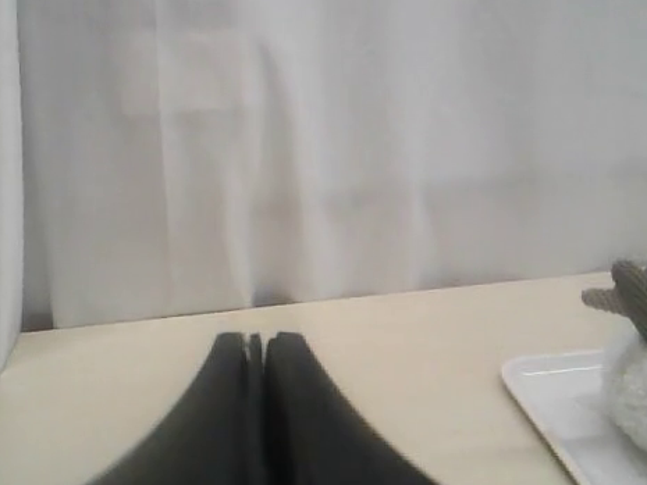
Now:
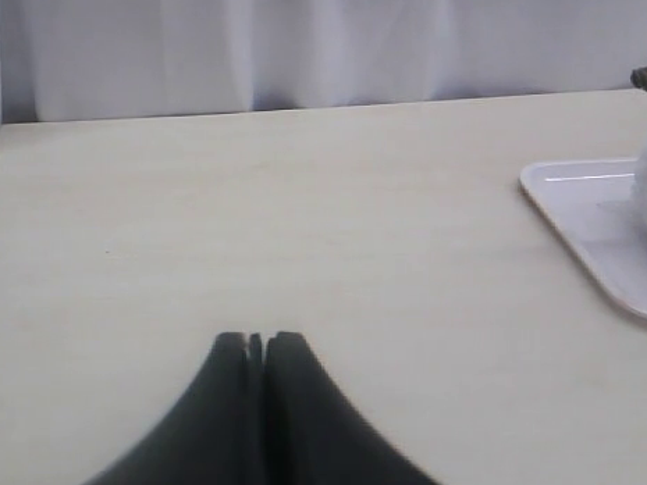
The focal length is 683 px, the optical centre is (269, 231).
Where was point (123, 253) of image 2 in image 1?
hidden
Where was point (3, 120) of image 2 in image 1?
[22, 328]
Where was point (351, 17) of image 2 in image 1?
[336, 223]
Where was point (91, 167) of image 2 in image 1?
[103, 375]
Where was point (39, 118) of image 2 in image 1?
[55, 325]
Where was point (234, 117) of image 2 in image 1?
[236, 314]
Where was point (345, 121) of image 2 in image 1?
[338, 315]
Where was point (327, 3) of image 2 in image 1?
[314, 213]
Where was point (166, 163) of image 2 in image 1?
[173, 367]
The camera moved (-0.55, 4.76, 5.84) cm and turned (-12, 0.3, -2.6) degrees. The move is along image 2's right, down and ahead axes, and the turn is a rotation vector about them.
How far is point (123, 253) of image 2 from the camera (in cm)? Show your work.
Match in image 1: hidden, so can't triangulate
Depth ≈ 48.9 cm
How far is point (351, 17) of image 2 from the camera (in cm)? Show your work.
Match in image 1: (336, 223)
Lens distortion: small
Corrected for the turn = (336, 223) rotated by (12, -0.3, 2.6) degrees = (338, 81)
Disparity in y = 81 − 17 = 64 px
Pixels from centre = 81 − 231 = -150 px
Depth = (focal length × move down − pixels from centre × move ahead) / disparity = (683 × 4.76 − (-150) × 5.84) / 64 = (3251.08 − (-876)) / 64 = 4127.08 / 64 = 64.5 cm
